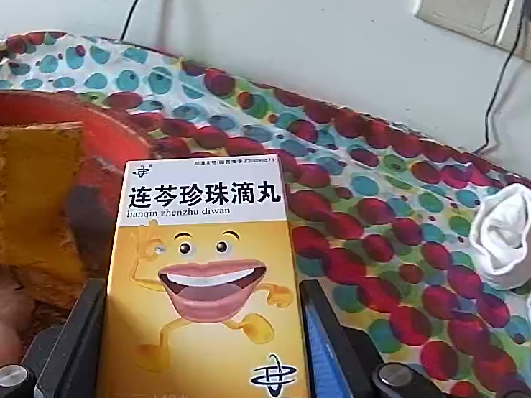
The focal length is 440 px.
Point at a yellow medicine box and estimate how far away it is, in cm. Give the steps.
Pixel: (204, 293)
Endpoints: (106, 304), (297, 297)
Apparent size = √((297 − 106)² + (304 − 297)²) = 191 px
True size ≈ 4.8 cm
Distance = focal length × true size ÷ apparent size = 440 × 4.8 ÷ 191 = 11.1 cm
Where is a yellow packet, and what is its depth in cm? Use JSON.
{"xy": [9, 184], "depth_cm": 22.2}
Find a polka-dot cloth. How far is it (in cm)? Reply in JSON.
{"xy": [419, 149], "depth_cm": 38.5}
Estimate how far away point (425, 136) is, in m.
0.419
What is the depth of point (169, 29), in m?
0.480
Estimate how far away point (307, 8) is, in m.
0.405
